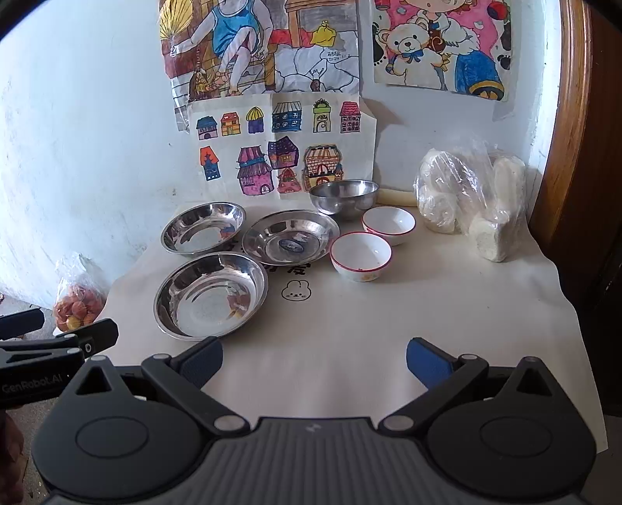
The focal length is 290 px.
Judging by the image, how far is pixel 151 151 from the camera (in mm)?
555

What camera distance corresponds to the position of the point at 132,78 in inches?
16.90

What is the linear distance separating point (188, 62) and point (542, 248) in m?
0.78

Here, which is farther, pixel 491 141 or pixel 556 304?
pixel 491 141

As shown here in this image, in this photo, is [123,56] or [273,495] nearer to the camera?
[273,495]

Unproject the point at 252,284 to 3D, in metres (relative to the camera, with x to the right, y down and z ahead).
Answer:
(-0.086, 0.021, 0.396)

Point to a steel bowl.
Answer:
(344, 197)

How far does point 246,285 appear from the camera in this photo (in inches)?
15.78

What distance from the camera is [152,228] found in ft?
2.33

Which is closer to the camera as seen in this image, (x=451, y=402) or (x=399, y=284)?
(x=451, y=402)

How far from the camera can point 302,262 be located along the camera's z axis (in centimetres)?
43.0

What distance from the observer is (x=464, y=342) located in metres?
0.31

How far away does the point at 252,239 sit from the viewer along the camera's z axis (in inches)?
18.77

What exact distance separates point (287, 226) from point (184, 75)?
379mm

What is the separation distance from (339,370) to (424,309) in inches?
5.58

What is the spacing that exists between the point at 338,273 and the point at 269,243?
0.453 feet

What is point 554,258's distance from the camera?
0.43 meters

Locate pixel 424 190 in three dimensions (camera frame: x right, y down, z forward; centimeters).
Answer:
(18.8, -13.6, 45.9)
